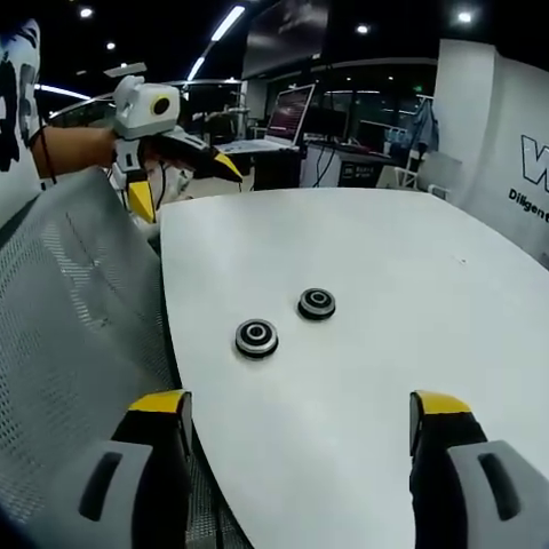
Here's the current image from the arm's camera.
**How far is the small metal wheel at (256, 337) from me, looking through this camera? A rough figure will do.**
About 23 cm

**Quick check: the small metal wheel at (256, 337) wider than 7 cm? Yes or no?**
No

